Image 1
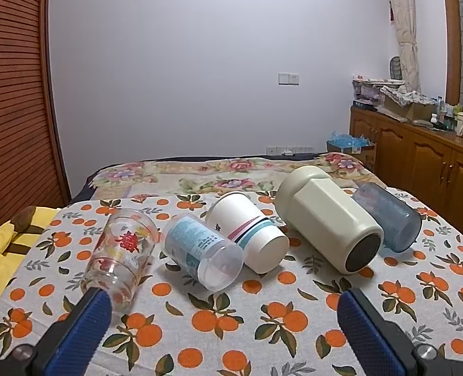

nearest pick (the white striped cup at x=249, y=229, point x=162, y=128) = white striped cup at x=249, y=229
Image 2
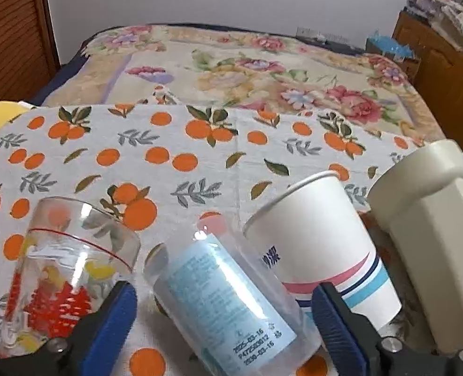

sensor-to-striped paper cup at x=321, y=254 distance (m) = 0.131
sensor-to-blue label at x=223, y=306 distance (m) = 0.111
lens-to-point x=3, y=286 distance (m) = 0.142
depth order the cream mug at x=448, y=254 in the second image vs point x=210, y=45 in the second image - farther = point x=210, y=45 in the second image
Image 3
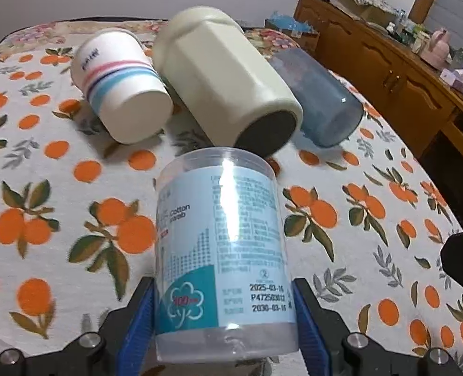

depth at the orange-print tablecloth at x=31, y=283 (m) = 0.124
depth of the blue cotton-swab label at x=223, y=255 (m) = 0.091
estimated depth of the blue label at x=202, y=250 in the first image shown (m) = 0.270
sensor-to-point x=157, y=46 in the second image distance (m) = 0.943
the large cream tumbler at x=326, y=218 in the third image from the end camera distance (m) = 0.308
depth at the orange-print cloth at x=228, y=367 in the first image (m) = 0.199
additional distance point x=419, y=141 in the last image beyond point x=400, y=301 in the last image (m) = 1.024
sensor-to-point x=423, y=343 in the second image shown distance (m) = 0.155
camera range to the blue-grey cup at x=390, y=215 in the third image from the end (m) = 0.340
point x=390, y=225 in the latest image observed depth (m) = 0.232
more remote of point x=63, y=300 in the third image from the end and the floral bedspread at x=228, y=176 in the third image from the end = floral bedspread at x=228, y=176 in the third image from the end
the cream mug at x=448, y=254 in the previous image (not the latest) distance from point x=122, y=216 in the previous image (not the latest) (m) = 0.218
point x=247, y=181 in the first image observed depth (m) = 1.274
